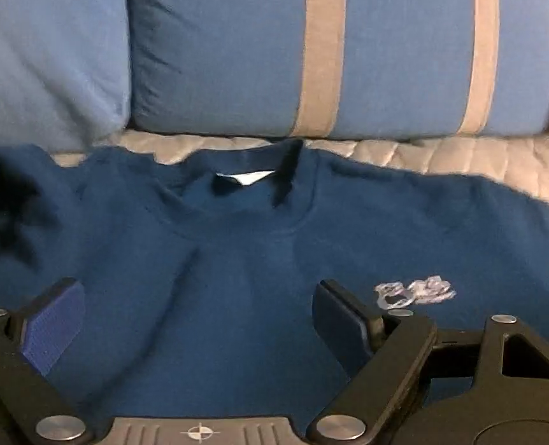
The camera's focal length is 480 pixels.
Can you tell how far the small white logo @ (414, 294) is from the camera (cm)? 34
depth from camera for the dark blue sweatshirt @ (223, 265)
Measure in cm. 32
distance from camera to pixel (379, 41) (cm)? 45
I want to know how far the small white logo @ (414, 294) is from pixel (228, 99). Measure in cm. 25
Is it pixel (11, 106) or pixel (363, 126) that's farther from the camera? pixel (363, 126)
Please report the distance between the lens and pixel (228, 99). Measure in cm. 44
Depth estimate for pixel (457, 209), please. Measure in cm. 41
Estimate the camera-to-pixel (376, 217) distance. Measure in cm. 40
